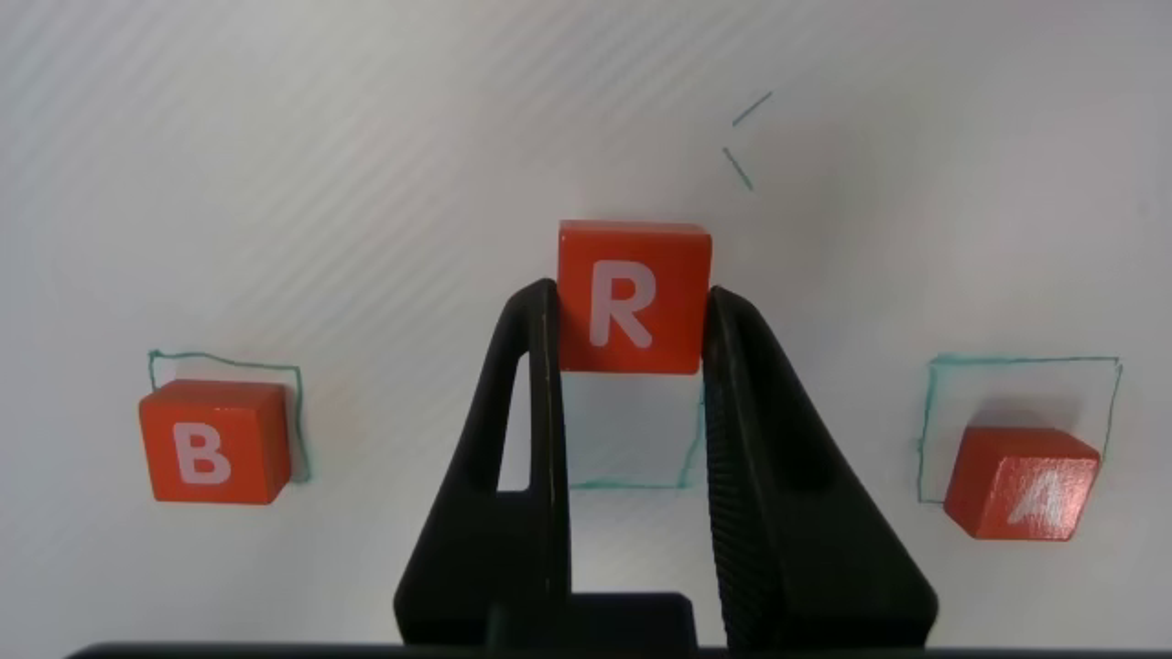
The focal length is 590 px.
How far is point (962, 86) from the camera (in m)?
0.143
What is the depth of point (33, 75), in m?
0.136
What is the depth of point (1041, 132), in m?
0.148
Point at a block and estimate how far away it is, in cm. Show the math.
Pixel: (632, 264)
Edges: (635, 222), (635, 372)
Size in pixels = 372 - 222 = 150 px
Real size: about 3.1 cm
Distance from the camera = focal length * real size / size in pixels = 590 * 3.1 / 150 = 12.2 cm
